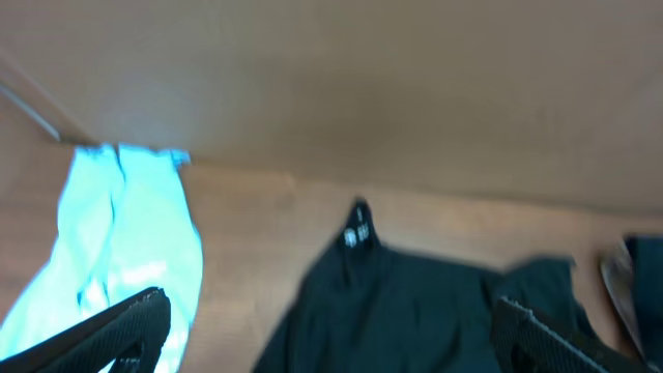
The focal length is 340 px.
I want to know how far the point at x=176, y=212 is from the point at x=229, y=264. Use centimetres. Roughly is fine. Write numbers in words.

thirteen centimetres

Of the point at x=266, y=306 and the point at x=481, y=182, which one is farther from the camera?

the point at x=481, y=182

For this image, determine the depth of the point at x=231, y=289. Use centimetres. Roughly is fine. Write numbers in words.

fifty-four centimetres

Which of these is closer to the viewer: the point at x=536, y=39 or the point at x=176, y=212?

the point at x=536, y=39

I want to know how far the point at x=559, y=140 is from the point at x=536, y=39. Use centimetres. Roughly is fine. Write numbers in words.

twenty-two centimetres

